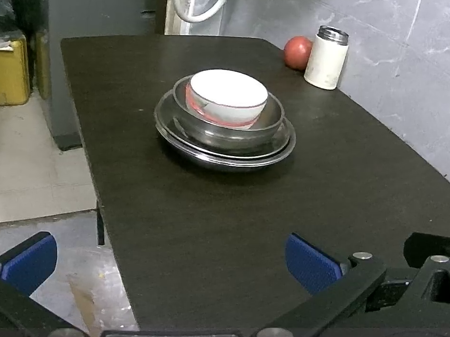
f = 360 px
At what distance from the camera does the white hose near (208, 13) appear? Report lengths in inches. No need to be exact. About 36 inches from the camera.
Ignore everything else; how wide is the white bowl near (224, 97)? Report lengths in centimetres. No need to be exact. 8 centimetres wide.
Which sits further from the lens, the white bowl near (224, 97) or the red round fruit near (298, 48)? I'd go with the red round fruit.
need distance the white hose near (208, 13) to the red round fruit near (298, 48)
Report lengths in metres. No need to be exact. Estimated: 0.34 metres.
